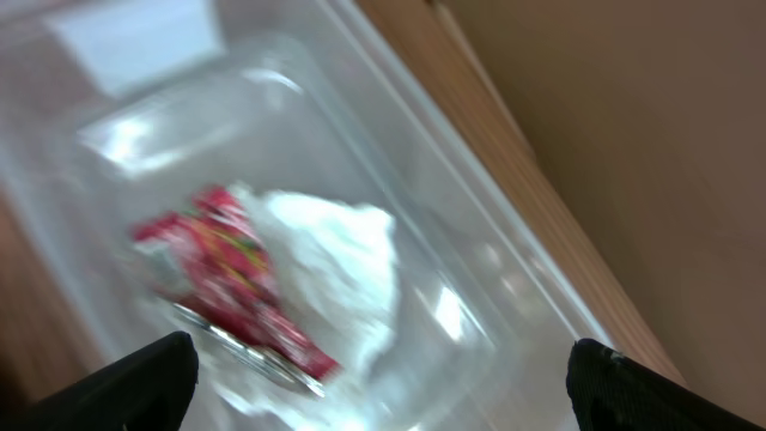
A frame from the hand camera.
Horizontal centring requires the small red-and-white wrapper located at x=229, y=287 to move toward the right.
Seen from the camera, the offset of the small red-and-white wrapper located at x=229, y=287 from the crumpled white paper napkin located at x=341, y=256 is 5.9 cm left, 1.4 cm down and 3.9 cm back.
